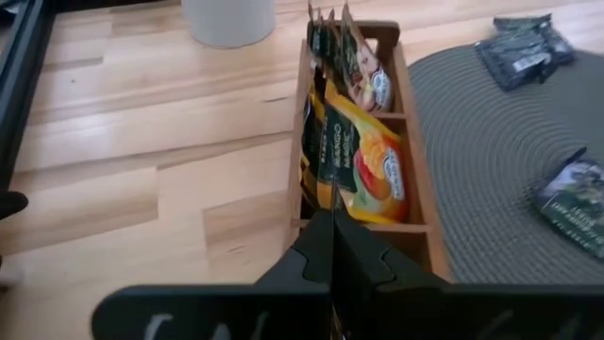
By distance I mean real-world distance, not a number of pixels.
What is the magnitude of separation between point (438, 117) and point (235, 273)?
0.206m

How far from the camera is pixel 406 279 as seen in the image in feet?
0.197

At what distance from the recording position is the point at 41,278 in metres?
0.184

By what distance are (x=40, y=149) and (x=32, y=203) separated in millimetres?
51

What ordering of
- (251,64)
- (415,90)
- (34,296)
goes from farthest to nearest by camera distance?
1. (251,64)
2. (415,90)
3. (34,296)

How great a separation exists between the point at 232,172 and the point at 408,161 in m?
0.125

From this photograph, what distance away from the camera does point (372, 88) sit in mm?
213

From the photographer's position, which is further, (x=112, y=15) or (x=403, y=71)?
(x=112, y=15)

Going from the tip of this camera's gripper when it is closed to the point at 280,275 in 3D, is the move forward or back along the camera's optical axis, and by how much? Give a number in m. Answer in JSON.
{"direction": "back", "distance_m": 0.048}

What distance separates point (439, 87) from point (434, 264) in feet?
0.653

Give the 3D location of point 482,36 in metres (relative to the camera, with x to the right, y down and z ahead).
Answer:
(0.198, -0.151, 0.335)

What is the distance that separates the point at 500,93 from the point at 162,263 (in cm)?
31.3

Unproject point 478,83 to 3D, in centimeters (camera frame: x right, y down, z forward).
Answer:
(16.6, -8.5, 28.8)

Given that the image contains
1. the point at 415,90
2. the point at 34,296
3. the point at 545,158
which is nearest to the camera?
the point at 34,296

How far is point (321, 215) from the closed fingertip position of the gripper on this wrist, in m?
0.011

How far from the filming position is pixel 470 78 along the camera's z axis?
29.2cm

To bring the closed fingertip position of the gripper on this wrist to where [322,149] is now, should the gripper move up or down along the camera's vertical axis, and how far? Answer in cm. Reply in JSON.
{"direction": "up", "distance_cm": 3.0}

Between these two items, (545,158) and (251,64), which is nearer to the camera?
(545,158)

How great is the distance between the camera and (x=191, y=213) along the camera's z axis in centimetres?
21.0

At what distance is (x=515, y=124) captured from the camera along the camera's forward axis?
26.0 centimetres

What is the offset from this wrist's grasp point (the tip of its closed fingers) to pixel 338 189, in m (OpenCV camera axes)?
(0.005, -0.012, 0.031)

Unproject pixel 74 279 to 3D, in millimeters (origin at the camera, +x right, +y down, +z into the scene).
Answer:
(-140, 65, 184)

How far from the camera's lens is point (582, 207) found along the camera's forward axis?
20.7 centimetres

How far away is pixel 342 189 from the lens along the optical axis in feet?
0.469

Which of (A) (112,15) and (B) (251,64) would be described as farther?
(A) (112,15)

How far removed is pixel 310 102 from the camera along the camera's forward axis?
16.2 cm

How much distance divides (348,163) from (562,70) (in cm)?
29.6
